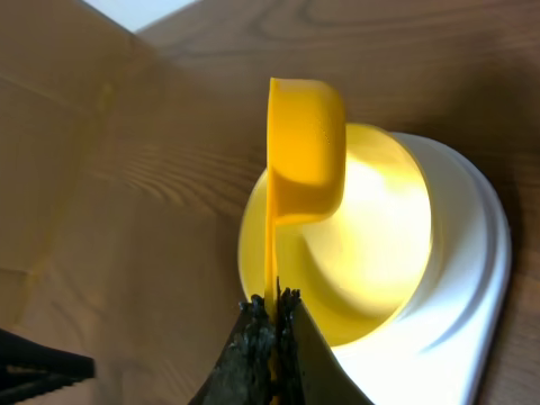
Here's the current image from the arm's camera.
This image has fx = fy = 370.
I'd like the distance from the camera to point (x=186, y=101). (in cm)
The depth is 53.9 centimeters.

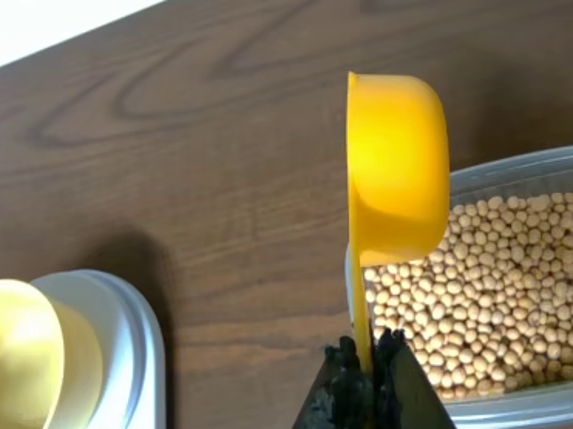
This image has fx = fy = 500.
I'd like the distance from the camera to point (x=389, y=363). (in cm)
The depth is 8.4 centimeters.

